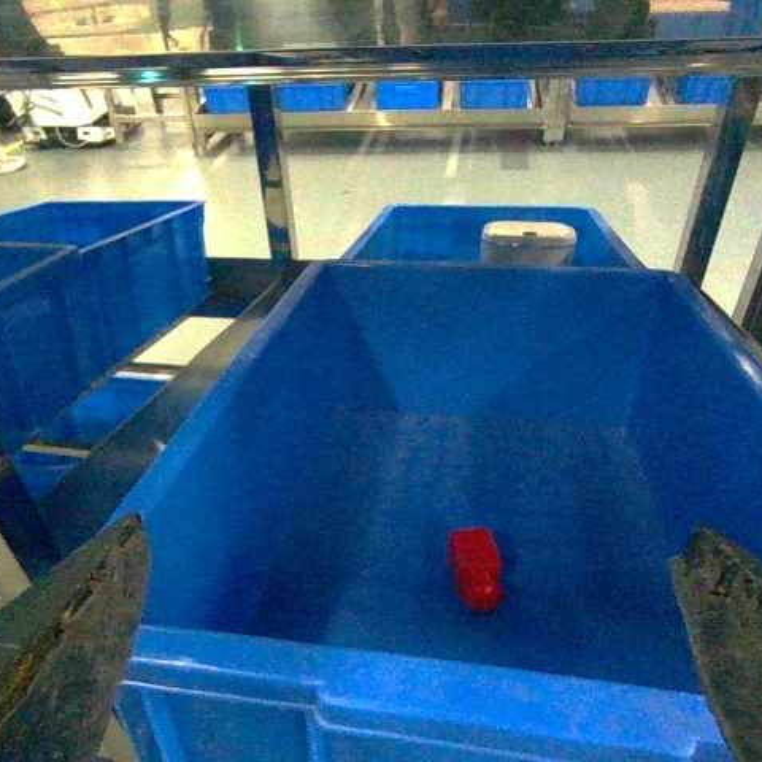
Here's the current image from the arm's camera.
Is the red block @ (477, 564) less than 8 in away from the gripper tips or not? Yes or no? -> No
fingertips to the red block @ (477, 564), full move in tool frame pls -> Right by 2.9 in, down by 10.3 in and forward by 10.1 in
